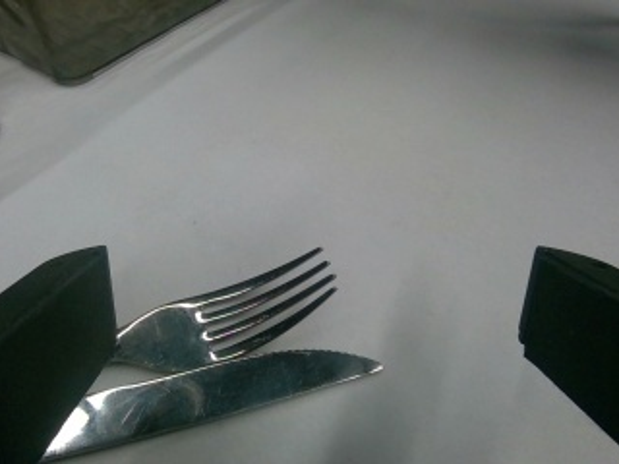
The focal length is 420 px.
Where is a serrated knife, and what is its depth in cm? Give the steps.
Position in the image: (138, 410)
Endpoints: (201, 367), (214, 420)
Apparent size = sqrt((214 - 201)**2 + (420 - 367)**2) = 55 px
Physical size ~ 1.5 cm
Distance = focal length * physical size / apparent size = 420 * 1.5 / 55 = 11.5 cm
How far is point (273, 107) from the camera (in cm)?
20.7
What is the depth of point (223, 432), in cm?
11.5
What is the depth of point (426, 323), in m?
0.142
